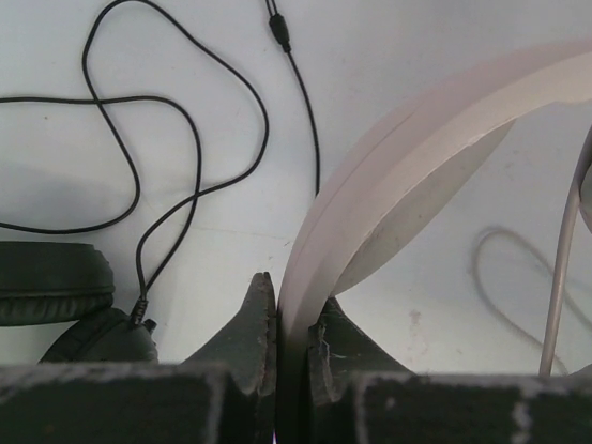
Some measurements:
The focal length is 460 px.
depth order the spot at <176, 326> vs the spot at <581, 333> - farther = the spot at <581, 333>
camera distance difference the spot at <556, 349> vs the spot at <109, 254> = 6.3 centimeters
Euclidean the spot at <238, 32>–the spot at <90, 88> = 14.1 centimeters
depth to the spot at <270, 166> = 41.9 centimeters
